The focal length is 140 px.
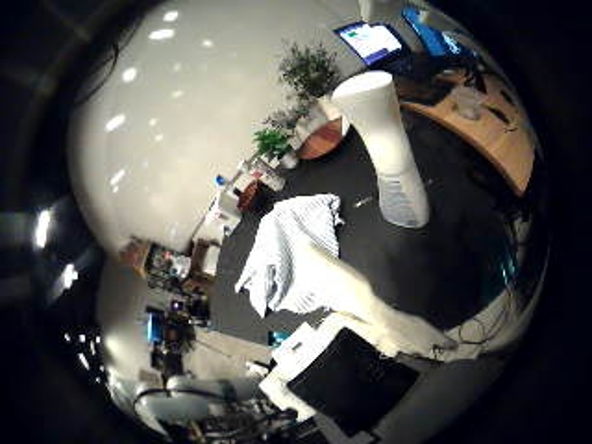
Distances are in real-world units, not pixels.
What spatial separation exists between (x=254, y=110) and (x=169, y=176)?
0.863 meters

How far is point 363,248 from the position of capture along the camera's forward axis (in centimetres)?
27.8

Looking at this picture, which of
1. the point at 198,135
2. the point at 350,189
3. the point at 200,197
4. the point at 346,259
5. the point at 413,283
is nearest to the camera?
the point at 413,283

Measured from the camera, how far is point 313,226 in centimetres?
35.1

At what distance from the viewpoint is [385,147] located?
11.6 cm

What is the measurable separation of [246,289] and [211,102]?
979 millimetres

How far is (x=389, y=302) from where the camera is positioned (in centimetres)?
19.3

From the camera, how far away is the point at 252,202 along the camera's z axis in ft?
2.134

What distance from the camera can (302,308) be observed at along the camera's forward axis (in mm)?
287

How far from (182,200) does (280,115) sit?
1122 mm

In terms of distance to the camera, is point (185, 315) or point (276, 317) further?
point (185, 315)

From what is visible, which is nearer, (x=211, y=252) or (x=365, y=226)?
(x=365, y=226)

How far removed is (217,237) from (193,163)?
94.0cm

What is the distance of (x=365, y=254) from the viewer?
0.883 feet

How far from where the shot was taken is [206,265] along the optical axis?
1.222 meters

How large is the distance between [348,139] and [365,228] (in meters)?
0.388

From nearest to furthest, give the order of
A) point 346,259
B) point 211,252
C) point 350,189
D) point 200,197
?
1. point 346,259
2. point 350,189
3. point 200,197
4. point 211,252

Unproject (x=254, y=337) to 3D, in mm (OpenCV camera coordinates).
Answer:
(-127, 379, 350)

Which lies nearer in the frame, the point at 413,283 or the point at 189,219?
the point at 413,283

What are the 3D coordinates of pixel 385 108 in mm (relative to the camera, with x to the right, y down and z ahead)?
(75, -91, 81)

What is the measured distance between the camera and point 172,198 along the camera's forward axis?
1.024 meters

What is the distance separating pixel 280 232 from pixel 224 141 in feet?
2.399

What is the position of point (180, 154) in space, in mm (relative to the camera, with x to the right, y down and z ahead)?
(-805, -459, 752)
